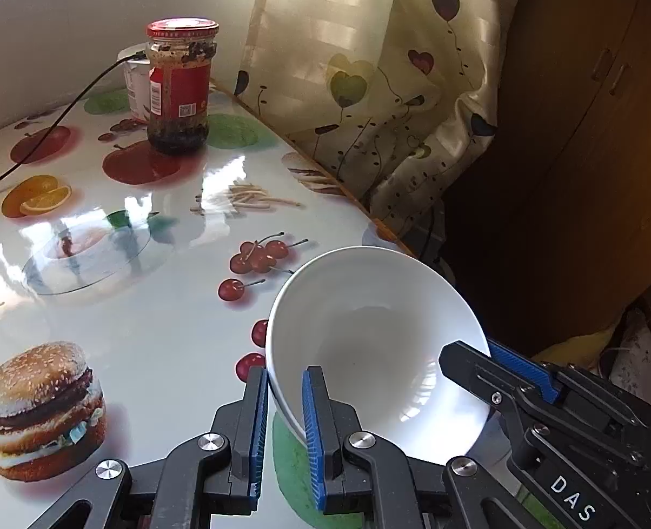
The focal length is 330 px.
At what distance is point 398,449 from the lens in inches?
2.88

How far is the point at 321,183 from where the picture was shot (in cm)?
32.5

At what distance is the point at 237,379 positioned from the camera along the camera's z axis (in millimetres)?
183

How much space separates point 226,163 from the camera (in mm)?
312

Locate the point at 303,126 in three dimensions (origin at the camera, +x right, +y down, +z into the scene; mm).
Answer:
(-28, -203, 457)

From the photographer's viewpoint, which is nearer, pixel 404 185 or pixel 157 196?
pixel 157 196

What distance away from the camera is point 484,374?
132 millimetres

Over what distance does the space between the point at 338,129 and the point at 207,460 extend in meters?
0.47

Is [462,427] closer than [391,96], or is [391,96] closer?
[462,427]

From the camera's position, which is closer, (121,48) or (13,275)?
(13,275)

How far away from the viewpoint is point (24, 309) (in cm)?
15.7

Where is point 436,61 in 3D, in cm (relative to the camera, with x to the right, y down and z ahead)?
(19.8, -34.4, 46.5)

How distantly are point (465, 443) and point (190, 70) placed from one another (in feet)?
1.09

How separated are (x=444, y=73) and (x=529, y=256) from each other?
55.7 cm

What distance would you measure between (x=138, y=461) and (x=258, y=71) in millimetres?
478

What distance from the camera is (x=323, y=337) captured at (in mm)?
150

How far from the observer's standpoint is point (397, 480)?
0.06m
